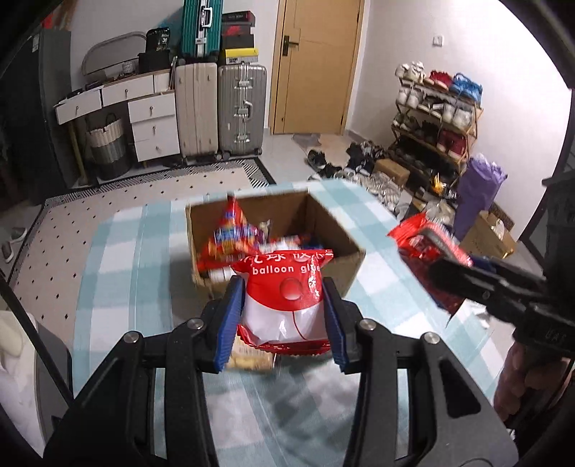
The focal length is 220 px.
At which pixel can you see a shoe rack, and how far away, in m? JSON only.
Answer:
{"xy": [438, 119], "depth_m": 1.100}

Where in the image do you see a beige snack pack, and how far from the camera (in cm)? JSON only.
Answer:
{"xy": [252, 359], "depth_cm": 24.4}

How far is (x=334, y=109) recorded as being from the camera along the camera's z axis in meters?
2.26

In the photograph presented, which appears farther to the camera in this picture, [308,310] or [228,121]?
[228,121]

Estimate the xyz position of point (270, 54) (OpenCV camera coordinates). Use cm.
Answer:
(-9.2, -163.7, 161.6)

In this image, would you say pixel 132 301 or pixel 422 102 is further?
pixel 422 102

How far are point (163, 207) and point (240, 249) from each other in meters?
0.31

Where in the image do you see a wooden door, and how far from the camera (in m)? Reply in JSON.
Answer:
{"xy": [313, 65], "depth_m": 1.814}

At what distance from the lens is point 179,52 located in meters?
1.07

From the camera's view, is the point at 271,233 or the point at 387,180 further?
the point at 387,180

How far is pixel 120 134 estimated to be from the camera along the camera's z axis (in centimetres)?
126.3

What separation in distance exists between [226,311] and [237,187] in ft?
4.38

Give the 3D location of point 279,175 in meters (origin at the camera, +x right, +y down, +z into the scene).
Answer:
(-0.008, -0.368, 1.533)

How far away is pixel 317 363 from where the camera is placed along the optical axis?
10.22 inches

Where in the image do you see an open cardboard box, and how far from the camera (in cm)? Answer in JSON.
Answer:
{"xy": [345, 234], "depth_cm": 28.9}

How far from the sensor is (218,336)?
70 millimetres

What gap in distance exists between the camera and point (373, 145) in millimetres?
1911

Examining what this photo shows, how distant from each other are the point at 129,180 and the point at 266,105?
1.47 metres

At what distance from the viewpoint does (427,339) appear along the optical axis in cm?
6.1

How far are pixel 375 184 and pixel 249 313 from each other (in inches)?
59.74

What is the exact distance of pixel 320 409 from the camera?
0.21 m

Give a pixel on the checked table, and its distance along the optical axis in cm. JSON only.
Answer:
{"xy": [144, 287], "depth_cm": 31.6}
